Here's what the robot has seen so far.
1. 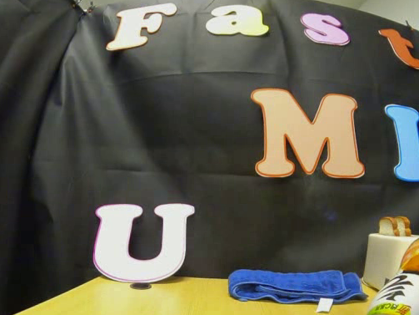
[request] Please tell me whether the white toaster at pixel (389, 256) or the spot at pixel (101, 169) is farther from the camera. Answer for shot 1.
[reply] spot at pixel (101, 169)
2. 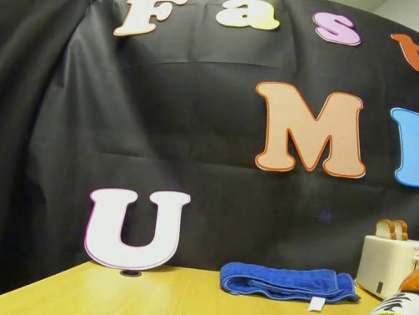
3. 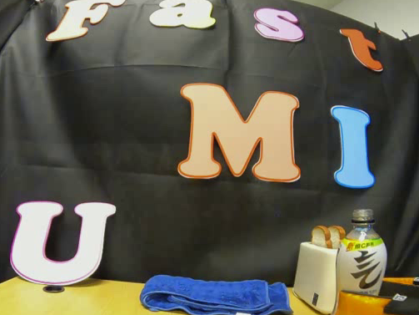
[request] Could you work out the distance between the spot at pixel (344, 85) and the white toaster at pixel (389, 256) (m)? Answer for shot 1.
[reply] 0.620
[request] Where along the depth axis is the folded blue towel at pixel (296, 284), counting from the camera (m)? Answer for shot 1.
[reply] 0.526
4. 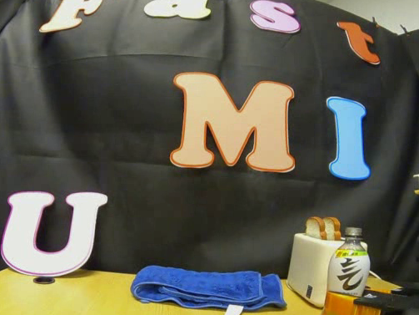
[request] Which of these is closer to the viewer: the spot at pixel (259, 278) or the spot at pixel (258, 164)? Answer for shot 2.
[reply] spot at pixel (259, 278)
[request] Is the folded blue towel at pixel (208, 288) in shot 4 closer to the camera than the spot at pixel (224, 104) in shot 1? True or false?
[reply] true
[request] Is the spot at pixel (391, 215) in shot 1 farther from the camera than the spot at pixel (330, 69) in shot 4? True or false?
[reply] false
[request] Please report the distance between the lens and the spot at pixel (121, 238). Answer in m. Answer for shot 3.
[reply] 0.675
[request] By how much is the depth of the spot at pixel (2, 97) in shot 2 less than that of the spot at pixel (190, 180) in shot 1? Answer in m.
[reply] 0.249
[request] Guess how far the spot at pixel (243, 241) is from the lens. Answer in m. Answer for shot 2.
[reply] 0.714
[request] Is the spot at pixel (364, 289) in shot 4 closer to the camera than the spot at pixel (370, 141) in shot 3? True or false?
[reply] true
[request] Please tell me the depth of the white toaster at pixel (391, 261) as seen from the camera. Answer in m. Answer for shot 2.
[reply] 0.451
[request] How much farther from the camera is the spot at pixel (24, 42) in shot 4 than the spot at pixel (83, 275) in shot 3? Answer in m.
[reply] 0.204
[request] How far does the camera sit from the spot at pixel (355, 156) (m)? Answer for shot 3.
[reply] 0.763
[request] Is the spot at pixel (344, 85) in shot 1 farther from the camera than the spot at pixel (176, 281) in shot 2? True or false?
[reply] true
